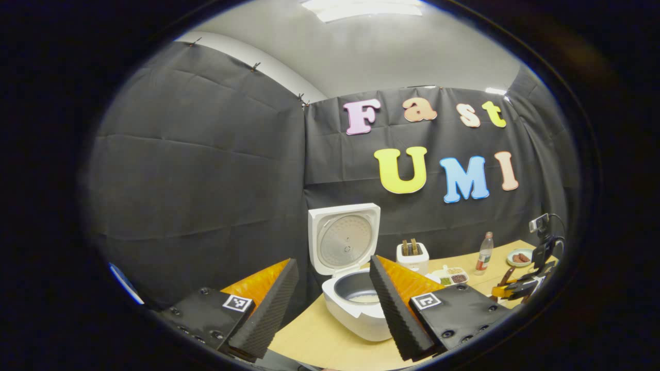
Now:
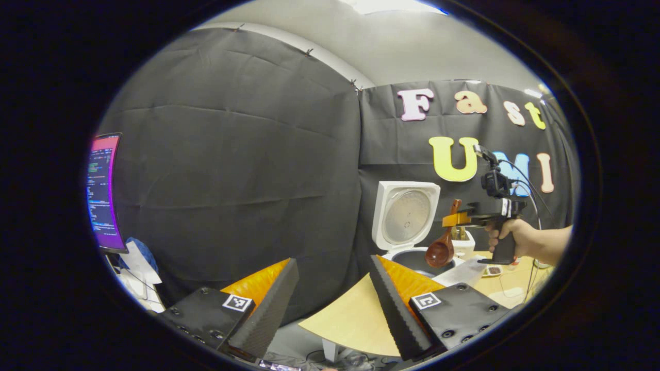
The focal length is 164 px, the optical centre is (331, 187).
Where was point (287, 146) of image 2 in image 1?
[224, 171]
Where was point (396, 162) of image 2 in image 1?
[341, 179]
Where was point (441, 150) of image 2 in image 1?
[387, 163]
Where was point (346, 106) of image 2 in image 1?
[291, 123]
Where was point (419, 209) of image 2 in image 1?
[359, 232]
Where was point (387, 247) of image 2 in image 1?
[329, 272]
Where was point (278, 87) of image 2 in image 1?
[217, 109]
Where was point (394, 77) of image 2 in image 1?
[345, 88]
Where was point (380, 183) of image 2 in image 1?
[309, 212]
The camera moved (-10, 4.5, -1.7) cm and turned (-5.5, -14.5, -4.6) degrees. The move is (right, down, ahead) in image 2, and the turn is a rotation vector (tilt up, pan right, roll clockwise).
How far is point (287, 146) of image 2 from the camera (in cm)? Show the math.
Match in image 1: (224, 171)
Lens distortion: too large to triangulate
Estimated depth: about 76.9 cm
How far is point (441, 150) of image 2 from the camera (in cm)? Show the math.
Match in image 1: (387, 163)
Lens distortion: too large to triangulate
Estimated depth: about 87.1 cm
